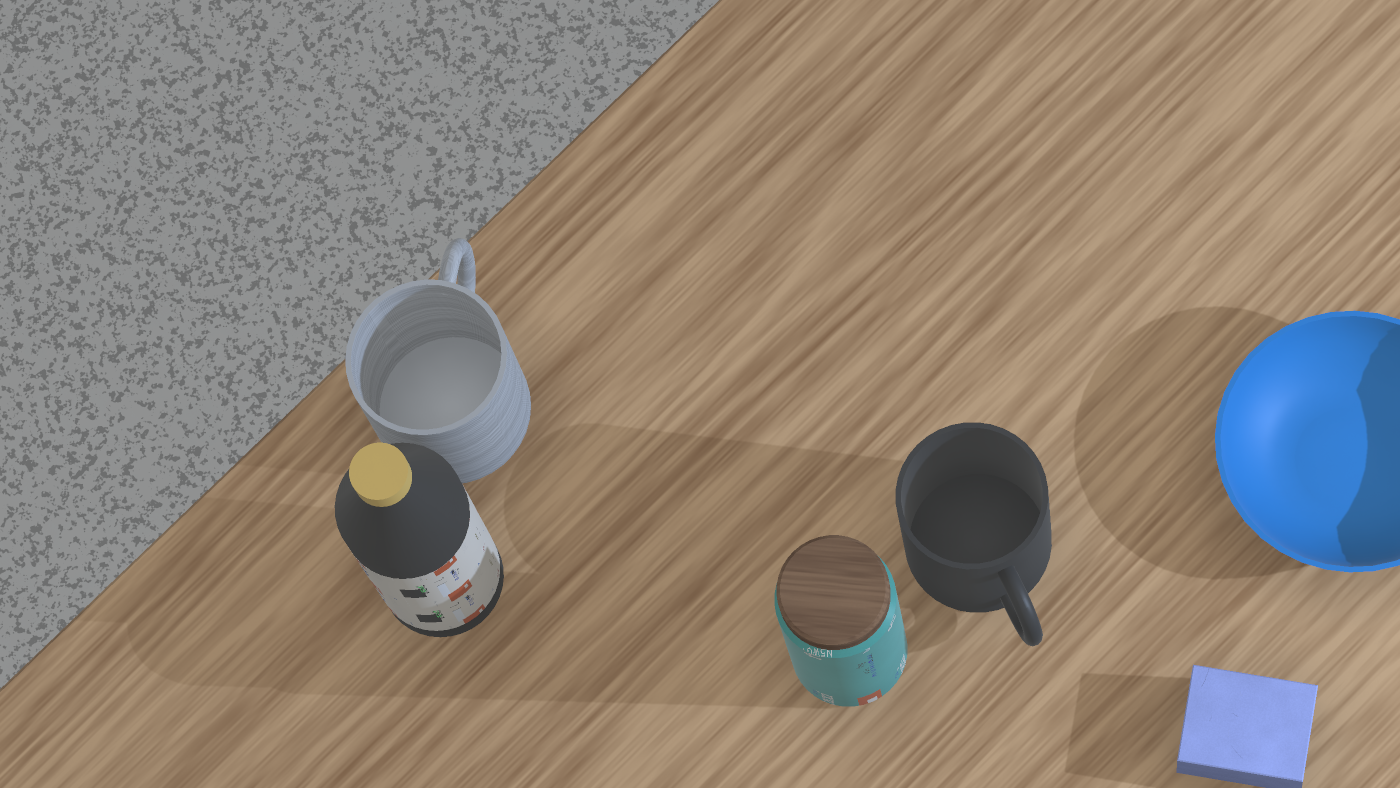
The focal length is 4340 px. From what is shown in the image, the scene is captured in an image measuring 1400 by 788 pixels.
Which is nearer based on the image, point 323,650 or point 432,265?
point 323,650

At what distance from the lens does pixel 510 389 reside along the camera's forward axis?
2.333 m

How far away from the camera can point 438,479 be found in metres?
2.221

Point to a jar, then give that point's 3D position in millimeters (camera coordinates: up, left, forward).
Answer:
(841,620), at (-115, -72, 2208)

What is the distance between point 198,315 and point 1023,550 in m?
1.082

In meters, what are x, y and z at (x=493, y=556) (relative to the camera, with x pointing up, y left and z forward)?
(-0.088, 0.111, 2.337)

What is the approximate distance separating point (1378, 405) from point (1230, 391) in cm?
8.8

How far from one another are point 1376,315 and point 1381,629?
168mm

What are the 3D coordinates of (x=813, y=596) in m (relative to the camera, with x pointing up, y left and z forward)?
(-0.103, -0.058, 2.213)

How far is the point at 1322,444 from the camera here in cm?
234.8

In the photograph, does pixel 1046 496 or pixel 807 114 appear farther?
pixel 807 114

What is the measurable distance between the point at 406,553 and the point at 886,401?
1.018ft

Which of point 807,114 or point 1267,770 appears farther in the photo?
point 807,114

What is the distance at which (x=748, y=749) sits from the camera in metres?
2.333

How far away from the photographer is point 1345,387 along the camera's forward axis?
2.355 meters

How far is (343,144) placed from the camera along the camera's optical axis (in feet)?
10.550

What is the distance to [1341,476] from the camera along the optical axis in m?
2.342

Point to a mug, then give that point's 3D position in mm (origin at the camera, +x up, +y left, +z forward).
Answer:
[977,521], at (-69, -151, 2354)

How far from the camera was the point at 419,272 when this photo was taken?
10.433ft
